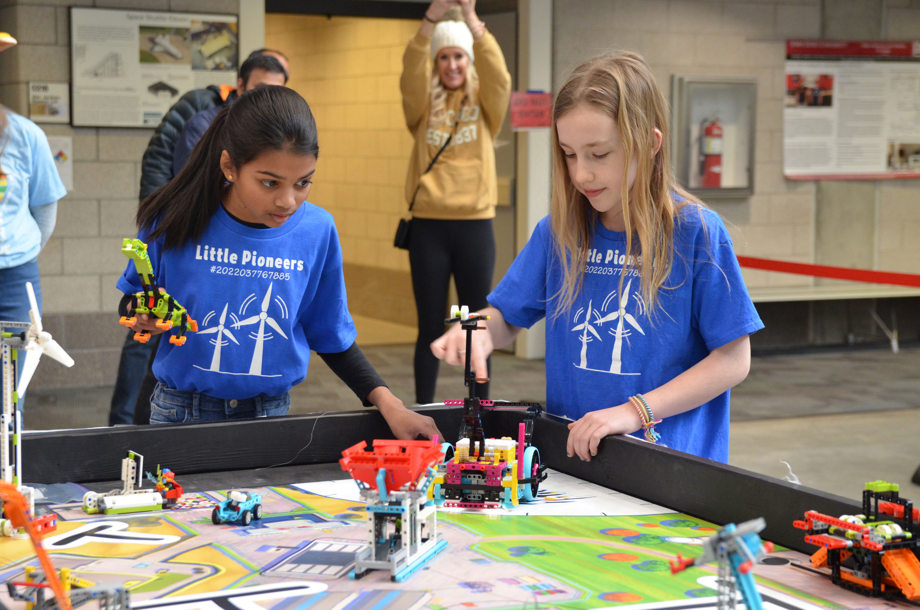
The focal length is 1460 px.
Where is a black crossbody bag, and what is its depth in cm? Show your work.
Location: (407, 221)
Edges: (395, 246), (458, 112)
Size in pixels = √((458 - 395)² + (246 - 112)²) = 148 px
Physical size ≈ 46.9 cm
Distance from the camera = focal length · physical size / size in pixels = 1460 · 46.9 / 148 = 462.7 cm
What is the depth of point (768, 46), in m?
6.975
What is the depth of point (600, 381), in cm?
280.2
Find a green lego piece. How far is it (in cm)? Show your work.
Location: (155, 297)
Edges: (125, 238), (180, 345)
Size in pixels = √((180 - 125)² + (345 - 238)²) = 120 px
Physical size ≈ 21.4 cm
Distance from the camera = focal length · physical size / size in pixels = 1460 · 21.4 / 120 = 260.4 cm
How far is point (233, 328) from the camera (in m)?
2.814
